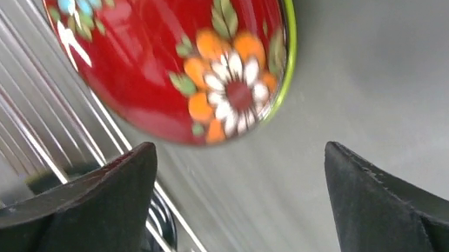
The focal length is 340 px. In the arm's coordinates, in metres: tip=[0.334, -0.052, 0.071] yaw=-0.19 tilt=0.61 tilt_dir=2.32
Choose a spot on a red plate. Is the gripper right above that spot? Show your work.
Red plate: at (168, 4)
Spot straight below the gripper: (279, 107)
Error right in the picture: about -0.069 m
Error up in the picture: about 0.045 m
Picture right, in the arm's axes = (cos(yaw), sin(yaw)) = (cos(-0.19), sin(-0.19)) = (0.982, -0.189)
Picture up, in the arm's axes = (-sin(yaw), cos(yaw)) = (0.189, 0.982)
Move = error right * picture right + error up * picture up = -0.069 * (0.982, -0.189) + 0.045 * (0.189, 0.982) = (-0.059, 0.057) m
Target = tip + move = (0.334, -0.052) + (-0.059, 0.057) = (0.275, 0.005) m
Length of the move = sqrt((-0.059)^2 + 0.057^2) = 0.082 m
Lined up (within 0.02 m)? 0.082 >= 0.02, so no
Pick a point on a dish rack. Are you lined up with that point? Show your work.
Dish rack: at (49, 123)
Spot straight below the gripper: (279, 107)
Error right in the picture: about -0.268 m
Error up in the picture: about -0.111 m
Picture right, in the arm's axes = (cos(yaw), sin(yaw)) = (cos(-0.19), sin(-0.19)) = (0.982, -0.189)
Picture up, in the arm's axes = (-sin(yaw), cos(yaw)) = (0.189, 0.982)
Move = error right * picture right + error up * picture up = -0.268 * (0.982, -0.189) + (-0.111) * (0.189, 0.982) = (-0.284, -0.058) m
Target = tip + move = (0.334, -0.052) + (-0.284, -0.058) = (0.050, -0.110) m
Length of the move = sqrt((-0.284)^2 + (-0.058)^2) = 0.290 m
Lined up (within 0.02 m)? 0.290 >= 0.02, so no
